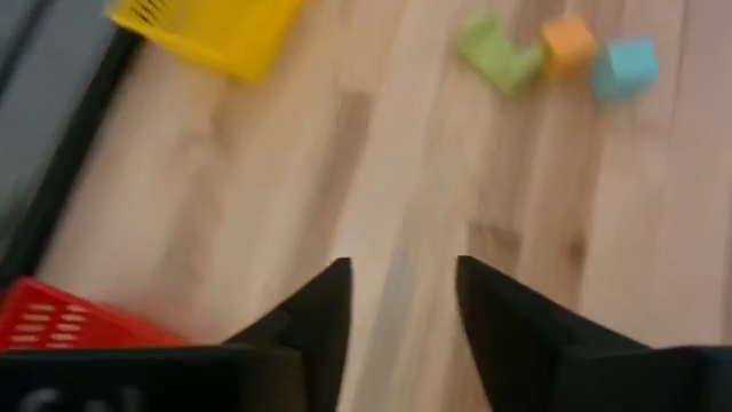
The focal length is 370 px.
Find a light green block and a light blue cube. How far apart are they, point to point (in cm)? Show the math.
Light green block: pixel (509, 66), depth ≈ 27.0 cm
Light blue cube: pixel (626, 64), depth ≈ 25.6 cm
Offset in the image plane ≈ 7.7 cm
Depth offset = 27.0 − 25.6 = 1.4 cm
Straight-line distance = √(offset in the image plane² + depth offset²) = √(7.7² + 1.4²) = 7.8 cm
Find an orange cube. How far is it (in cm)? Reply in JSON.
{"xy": [570, 44], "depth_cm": 26.4}
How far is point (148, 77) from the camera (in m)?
0.329
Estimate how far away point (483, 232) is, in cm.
26.8
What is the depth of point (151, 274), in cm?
28.4
